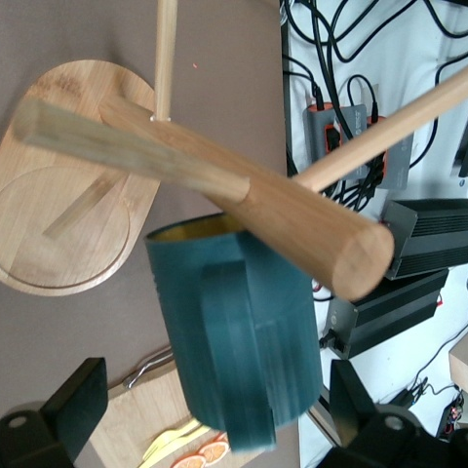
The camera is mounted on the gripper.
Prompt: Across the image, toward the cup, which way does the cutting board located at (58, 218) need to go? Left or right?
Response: right

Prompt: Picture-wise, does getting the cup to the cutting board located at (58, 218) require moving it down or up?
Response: up

